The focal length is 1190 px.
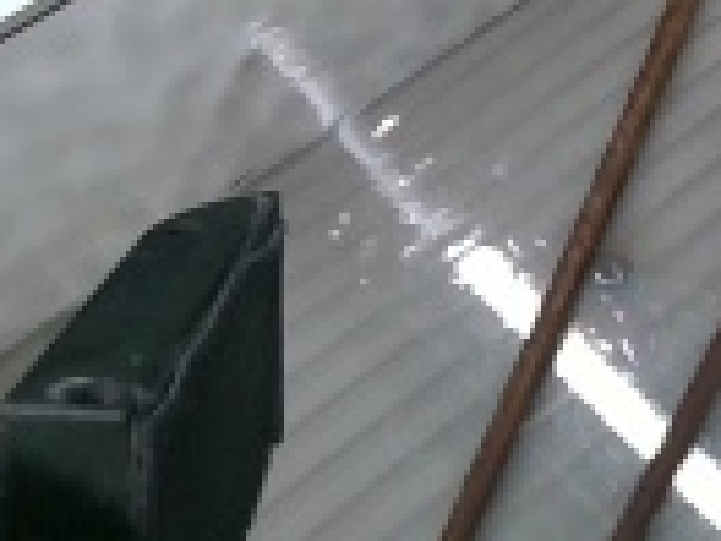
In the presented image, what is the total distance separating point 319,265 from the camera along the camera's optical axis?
267 mm

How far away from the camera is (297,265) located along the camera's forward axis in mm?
269

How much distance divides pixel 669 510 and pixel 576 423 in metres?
0.03

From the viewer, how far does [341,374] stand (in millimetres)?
252

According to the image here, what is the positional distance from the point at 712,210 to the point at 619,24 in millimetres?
59

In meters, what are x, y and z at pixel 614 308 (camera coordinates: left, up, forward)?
(-0.054, -0.008, 0.246)

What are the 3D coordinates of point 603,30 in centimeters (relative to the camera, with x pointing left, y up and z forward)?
(-6.0, 5.9, 28.6)

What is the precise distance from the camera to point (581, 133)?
0.27 m

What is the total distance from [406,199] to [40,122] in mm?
81

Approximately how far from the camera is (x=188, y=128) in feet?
0.85

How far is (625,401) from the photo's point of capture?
0.772 feet

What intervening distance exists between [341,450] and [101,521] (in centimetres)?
17.5

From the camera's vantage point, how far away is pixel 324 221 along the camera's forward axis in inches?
10.74

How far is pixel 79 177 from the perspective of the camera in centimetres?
25.0

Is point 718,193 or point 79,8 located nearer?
point 79,8

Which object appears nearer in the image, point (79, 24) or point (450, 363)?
point (79, 24)

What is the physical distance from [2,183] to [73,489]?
181 millimetres

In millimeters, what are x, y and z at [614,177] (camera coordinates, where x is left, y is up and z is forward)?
(-57, 21, 260)

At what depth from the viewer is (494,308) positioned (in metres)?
0.25

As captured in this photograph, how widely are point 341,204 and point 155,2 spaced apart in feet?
0.22
